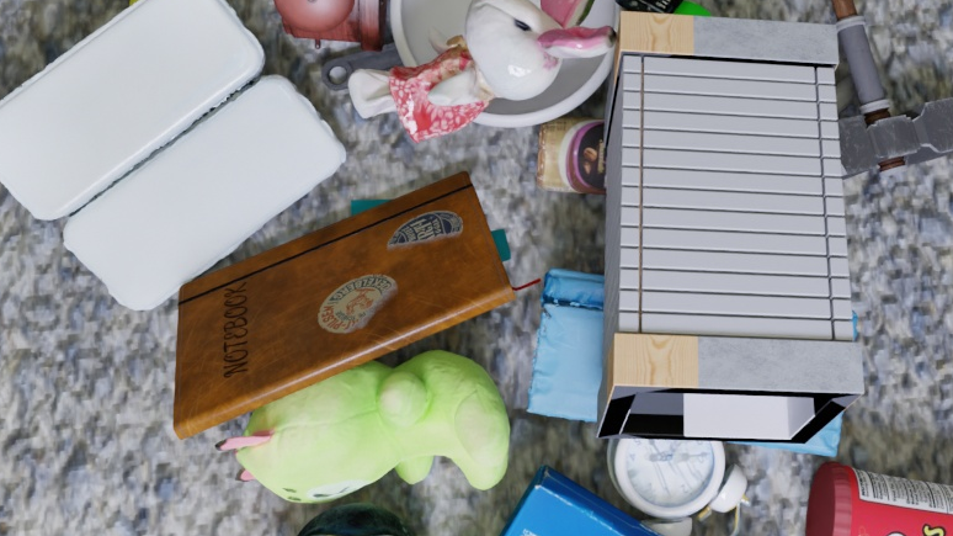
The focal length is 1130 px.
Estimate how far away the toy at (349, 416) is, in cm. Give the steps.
Endpoints: (221, 446), (509, 420)
Real size ≈ 20.4 cm
Apparent size = √((509 − 221)² + (446 − 420)²) = 289 px
Depth = focal length × real size / apparent size = 1130 × 20.4 / 289 = 79.8 cm
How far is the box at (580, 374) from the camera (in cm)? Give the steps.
Endpoints: (531, 372), (842, 416)
Real size ≈ 23.3 cm
Apparent size = √((842 − 531)² + (416 − 372)²) = 314 px
Depth = focal length × real size / apparent size = 1130 × 23.3 / 314 = 83.9 cm
